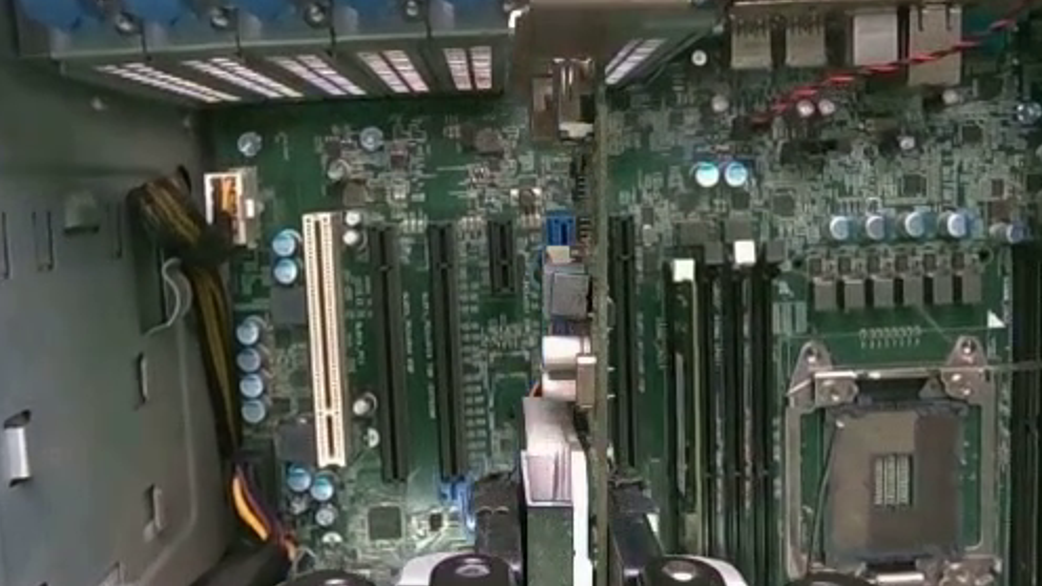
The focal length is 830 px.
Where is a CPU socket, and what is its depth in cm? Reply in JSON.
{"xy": [887, 477], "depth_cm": 29.4}
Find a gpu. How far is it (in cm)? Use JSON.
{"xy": [559, 524], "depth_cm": 13.5}
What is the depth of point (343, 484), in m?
0.291
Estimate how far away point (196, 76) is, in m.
0.210
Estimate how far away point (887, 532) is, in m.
0.294
